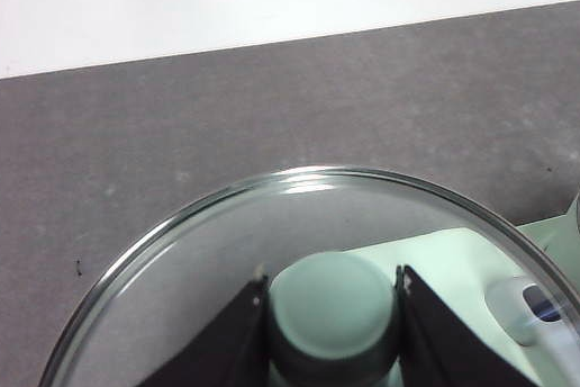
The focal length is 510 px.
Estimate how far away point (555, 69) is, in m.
0.653
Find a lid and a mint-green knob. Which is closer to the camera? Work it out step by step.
Lid: at (386, 221), depth ~ 18.6 cm
Mint-green knob: at (333, 324), depth ~ 10.6 cm
Compare the depths: 10.6 < 18.6
Answer: mint-green knob
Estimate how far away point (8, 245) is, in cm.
43.0
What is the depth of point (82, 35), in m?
0.571
